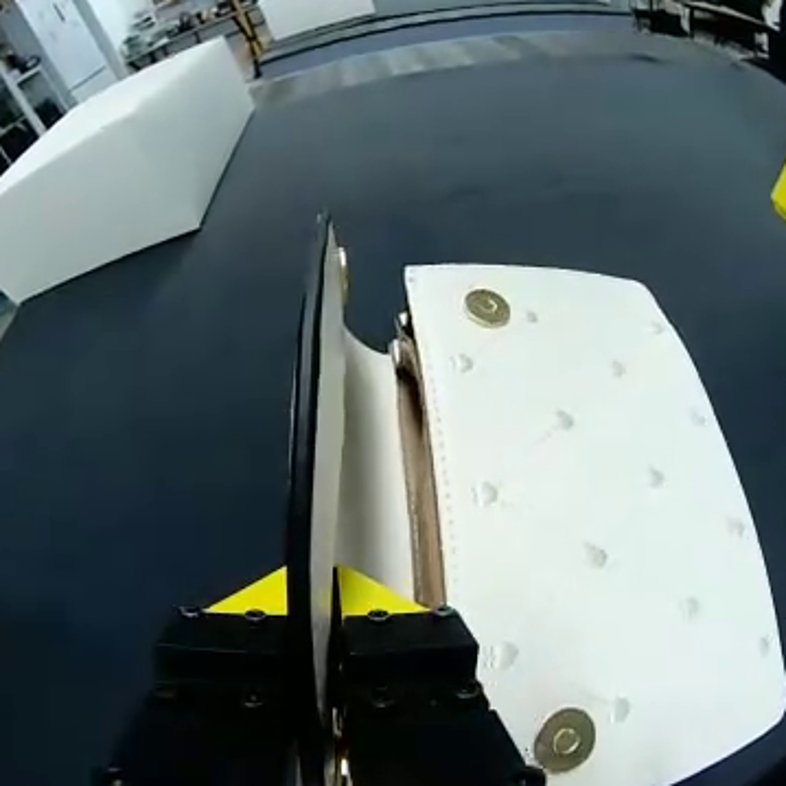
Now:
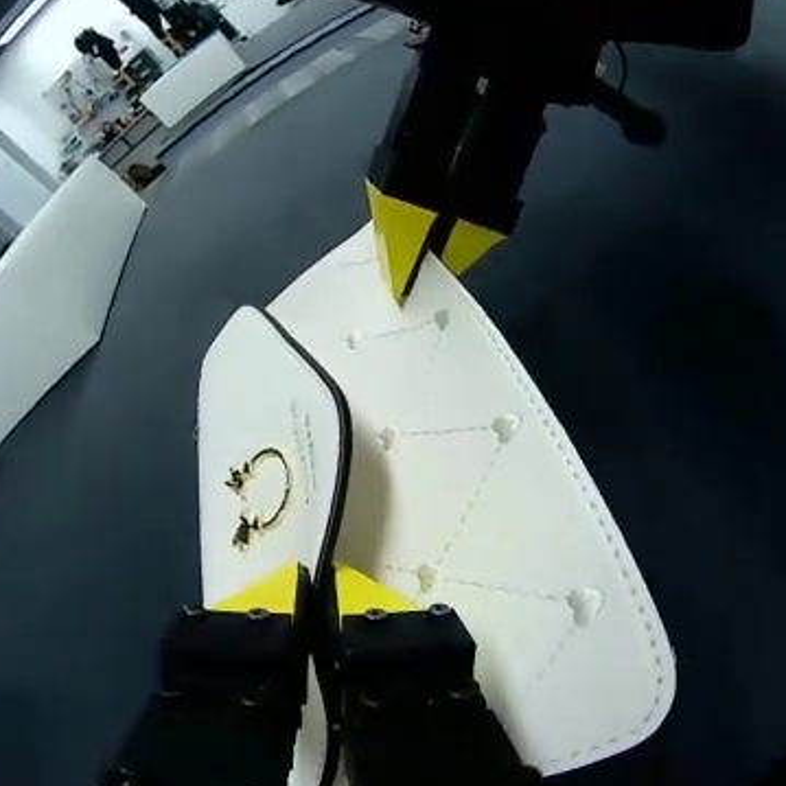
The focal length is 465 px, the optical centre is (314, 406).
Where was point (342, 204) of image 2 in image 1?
[531, 206]
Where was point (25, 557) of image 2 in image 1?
[48, 443]
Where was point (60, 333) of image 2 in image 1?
[151, 203]
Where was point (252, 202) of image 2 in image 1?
[413, 154]
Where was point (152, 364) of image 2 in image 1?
[280, 277]
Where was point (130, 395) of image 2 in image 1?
[244, 300]
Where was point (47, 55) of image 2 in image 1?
out of view
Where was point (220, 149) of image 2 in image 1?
[354, 83]
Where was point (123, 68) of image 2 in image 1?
out of view
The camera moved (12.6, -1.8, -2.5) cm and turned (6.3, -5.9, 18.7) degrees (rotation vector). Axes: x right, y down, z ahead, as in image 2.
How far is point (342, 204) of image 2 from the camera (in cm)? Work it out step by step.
In image 1: (531, 206)
Lens distortion: too large to triangulate
Depth ~ 33.9 cm
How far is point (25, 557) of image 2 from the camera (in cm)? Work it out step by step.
In image 1: (48, 443)
Lens distortion: too large to triangulate
Depth ~ 37.0 cm
